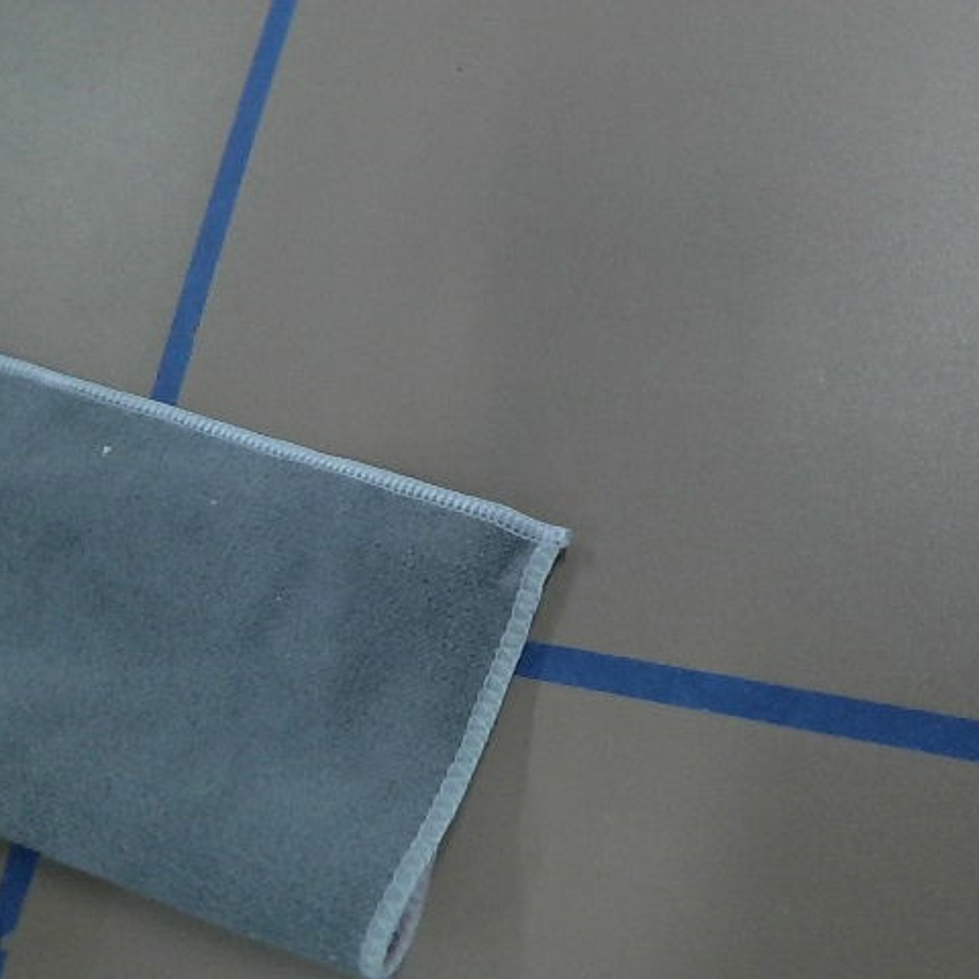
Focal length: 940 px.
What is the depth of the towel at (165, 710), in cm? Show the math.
Real size ~ 13.2 cm
Opposite edges: (109, 881), (257, 435)
Apparent size = sqrt((257 - 109)**2 + (881 - 435)**2) = 470 px
Depth = focal length * real size / apparent size = 940 * 13.2 / 470 = 26.4 cm
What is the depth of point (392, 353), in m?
0.291
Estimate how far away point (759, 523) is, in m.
0.254
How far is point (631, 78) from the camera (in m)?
0.301
